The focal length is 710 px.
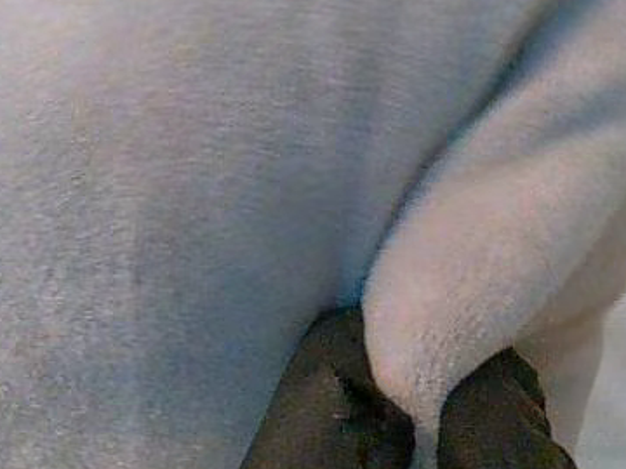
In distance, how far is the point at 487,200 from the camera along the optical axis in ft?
0.265

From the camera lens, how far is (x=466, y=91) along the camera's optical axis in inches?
3.28

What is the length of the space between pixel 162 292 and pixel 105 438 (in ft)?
0.059

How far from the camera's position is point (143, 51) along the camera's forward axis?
8.2 cm

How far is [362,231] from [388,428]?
2.6 cm

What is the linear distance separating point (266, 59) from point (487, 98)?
2.6 cm

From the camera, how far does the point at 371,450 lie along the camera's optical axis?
6.5 cm

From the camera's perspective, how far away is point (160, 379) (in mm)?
81

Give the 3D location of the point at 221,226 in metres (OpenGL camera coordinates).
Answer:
(-0.010, 0.001, -0.081)

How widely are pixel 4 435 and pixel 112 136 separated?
0.035 metres

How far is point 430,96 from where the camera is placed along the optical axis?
83 millimetres

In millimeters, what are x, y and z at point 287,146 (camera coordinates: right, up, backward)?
(-3, 10, -82)

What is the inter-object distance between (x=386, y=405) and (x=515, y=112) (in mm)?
37

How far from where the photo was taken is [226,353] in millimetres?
83

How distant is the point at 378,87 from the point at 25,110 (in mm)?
40

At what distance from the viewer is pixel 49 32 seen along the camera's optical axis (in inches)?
3.41

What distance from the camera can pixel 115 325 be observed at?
0.080 meters

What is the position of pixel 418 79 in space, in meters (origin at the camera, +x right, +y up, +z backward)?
(0.012, 0.018, -0.083)
